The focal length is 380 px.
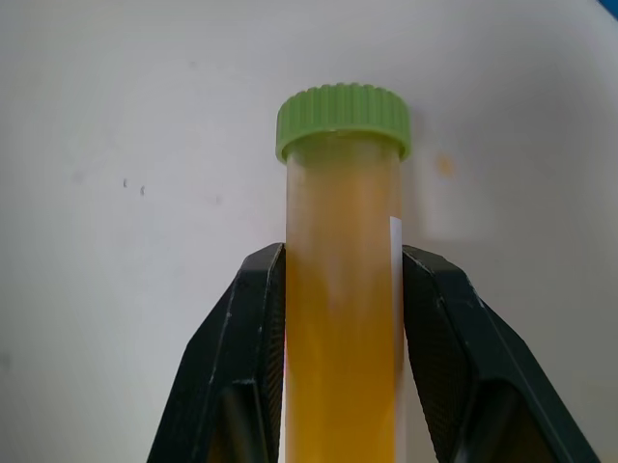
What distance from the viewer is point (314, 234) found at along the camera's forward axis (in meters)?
0.086

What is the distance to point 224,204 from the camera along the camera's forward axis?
0.120 m

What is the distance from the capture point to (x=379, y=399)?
81 mm

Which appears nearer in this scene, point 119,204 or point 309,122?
point 309,122

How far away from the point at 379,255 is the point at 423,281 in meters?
0.011

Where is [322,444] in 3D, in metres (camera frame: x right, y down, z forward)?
(0.003, 0.046, 0.081)

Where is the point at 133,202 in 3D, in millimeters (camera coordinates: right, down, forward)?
(-56, -10, 123)

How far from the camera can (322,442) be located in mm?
81

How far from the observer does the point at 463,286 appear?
0.072 meters

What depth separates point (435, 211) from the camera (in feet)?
0.384

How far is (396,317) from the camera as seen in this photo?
0.280 feet

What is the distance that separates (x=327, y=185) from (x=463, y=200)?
54mm

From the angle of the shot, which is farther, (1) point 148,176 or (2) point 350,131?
(1) point 148,176

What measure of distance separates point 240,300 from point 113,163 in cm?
8.3

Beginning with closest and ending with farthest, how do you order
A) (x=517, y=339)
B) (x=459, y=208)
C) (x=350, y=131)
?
(x=517, y=339)
(x=350, y=131)
(x=459, y=208)

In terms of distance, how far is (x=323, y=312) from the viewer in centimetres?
8.3

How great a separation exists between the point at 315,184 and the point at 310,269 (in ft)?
0.064

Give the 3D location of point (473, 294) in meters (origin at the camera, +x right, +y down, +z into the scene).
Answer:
(0.031, 0.012, 0.070)

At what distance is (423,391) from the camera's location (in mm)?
79

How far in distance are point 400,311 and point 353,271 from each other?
0.015 meters

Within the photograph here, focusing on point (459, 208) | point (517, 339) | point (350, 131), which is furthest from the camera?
point (459, 208)

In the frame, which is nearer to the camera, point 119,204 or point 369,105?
point 369,105
